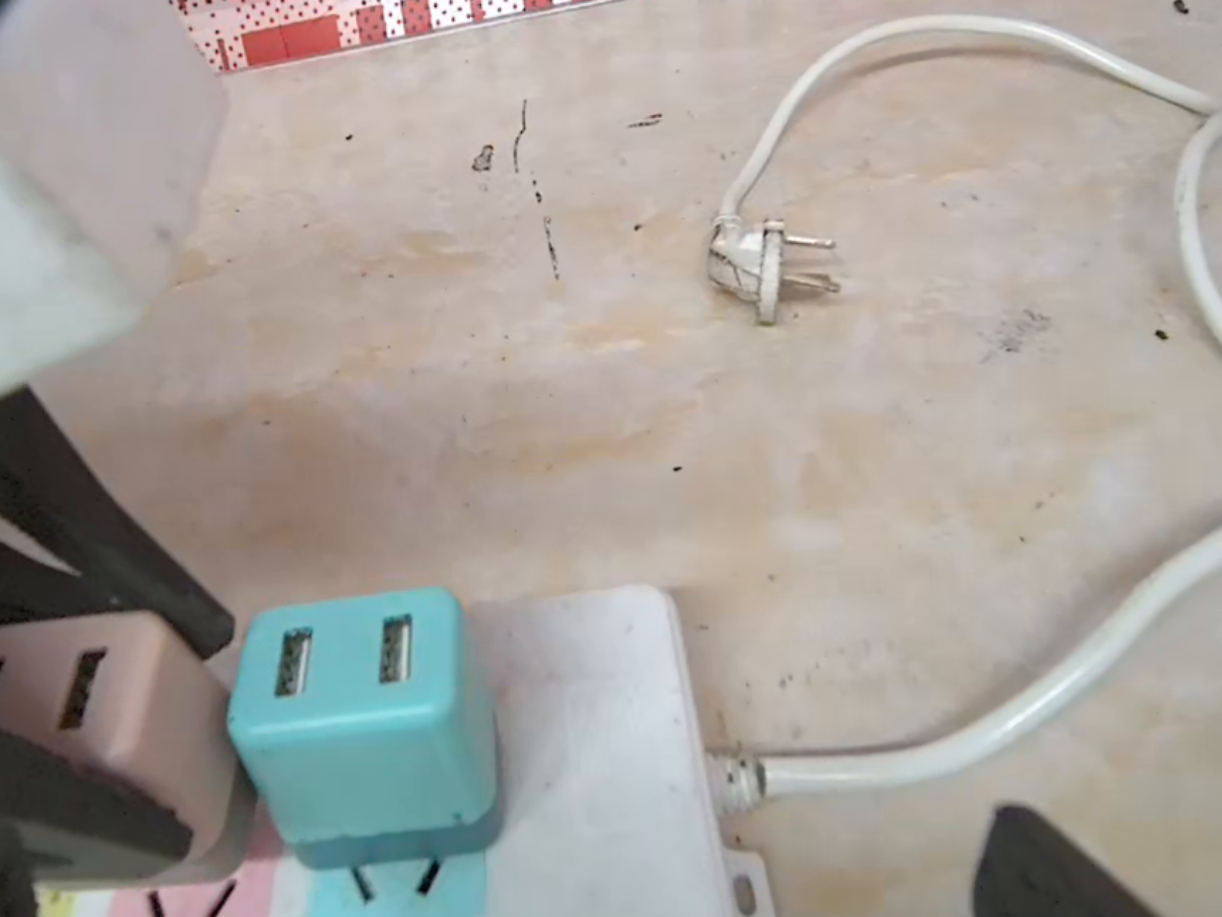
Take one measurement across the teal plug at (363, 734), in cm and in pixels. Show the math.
True size ≈ 4.7 cm
Edges: (345, 599), (380, 861)
Apparent size = √((380 - 345)² + (861 - 599)²) = 264 px
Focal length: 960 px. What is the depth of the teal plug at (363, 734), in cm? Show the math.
Distance from the camera = focal length × true size / apparent size = 960 × 4.7 / 264 = 17.1 cm
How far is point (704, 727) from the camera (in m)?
0.22
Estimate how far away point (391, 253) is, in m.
0.40
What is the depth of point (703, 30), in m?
0.49
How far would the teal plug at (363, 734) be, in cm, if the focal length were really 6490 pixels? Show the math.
Distance from the camera = focal length × true size / apparent size = 6490 × 4.7 / 264 = 115.5 cm
